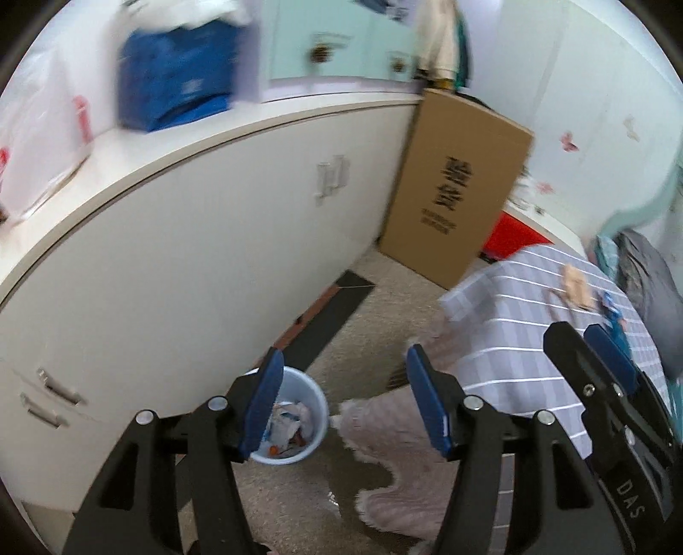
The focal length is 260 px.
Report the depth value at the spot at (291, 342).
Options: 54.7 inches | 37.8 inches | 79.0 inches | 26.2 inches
37.8 inches
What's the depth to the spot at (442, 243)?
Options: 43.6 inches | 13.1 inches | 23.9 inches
43.6 inches
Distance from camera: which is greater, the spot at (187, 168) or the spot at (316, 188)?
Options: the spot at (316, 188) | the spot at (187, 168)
the spot at (316, 188)
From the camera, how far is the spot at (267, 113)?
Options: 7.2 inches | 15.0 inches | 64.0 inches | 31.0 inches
15.0 inches
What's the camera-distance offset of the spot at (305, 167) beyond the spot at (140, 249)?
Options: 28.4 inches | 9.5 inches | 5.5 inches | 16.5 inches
9.5 inches
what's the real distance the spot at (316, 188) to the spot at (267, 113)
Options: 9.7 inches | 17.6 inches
9.7 inches
